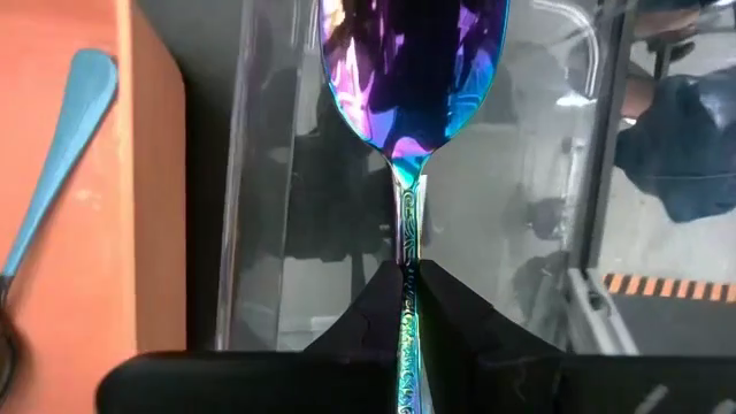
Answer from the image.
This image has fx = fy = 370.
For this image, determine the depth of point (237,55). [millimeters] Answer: The camera is 160 millimeters from point (237,55).
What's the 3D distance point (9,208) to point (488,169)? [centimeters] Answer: 20.9 centimeters or so.
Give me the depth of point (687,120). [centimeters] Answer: The depth is 20.1 centimeters.
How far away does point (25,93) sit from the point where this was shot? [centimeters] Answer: Close to 14.5 centimeters.
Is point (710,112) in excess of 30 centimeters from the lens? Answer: nope
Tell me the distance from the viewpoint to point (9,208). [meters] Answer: About 0.149 meters.
